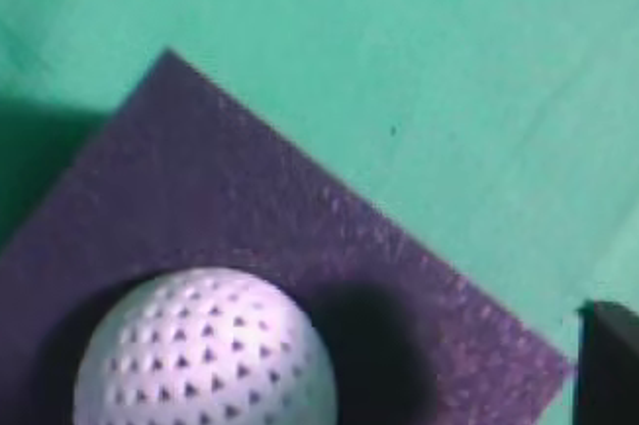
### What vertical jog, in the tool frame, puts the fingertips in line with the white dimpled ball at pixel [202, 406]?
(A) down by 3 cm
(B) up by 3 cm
A

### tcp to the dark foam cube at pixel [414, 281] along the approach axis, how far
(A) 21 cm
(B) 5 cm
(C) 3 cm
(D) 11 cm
C

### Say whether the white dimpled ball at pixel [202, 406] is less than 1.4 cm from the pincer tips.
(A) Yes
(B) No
B

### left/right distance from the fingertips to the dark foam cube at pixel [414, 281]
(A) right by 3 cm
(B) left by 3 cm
A

